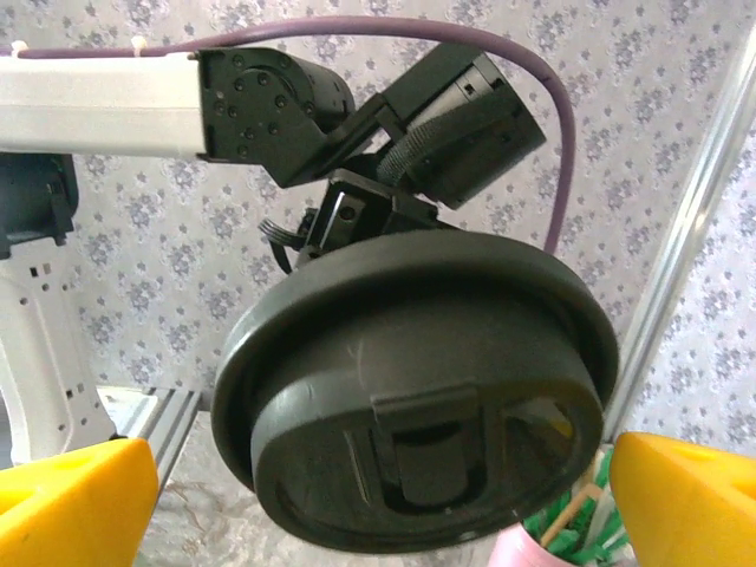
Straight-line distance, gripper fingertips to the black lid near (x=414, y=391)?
3.1 cm
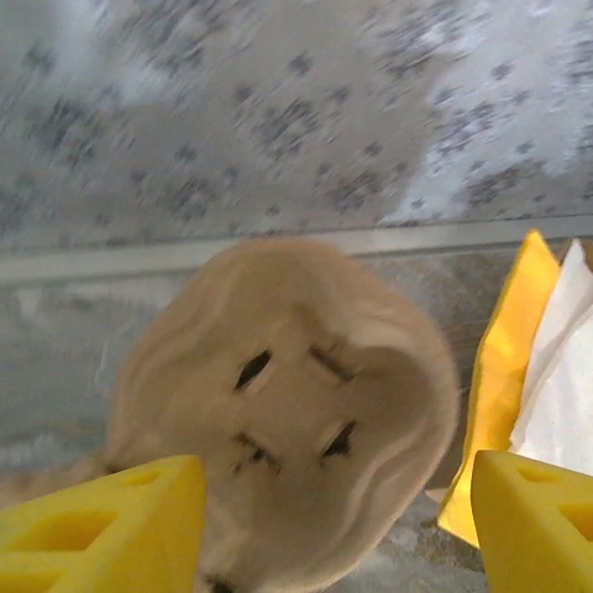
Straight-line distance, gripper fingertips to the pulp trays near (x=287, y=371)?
9.8 cm
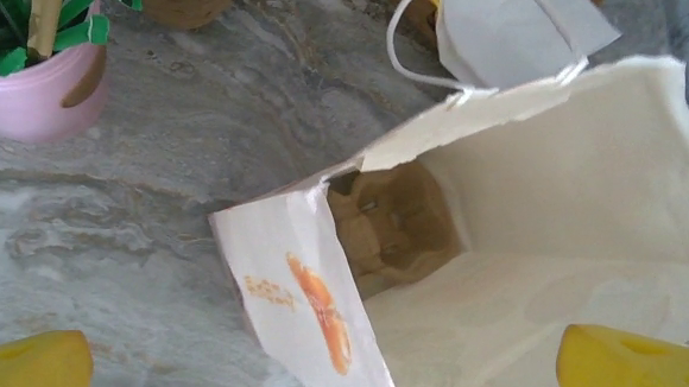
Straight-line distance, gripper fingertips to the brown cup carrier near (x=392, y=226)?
37.6 cm
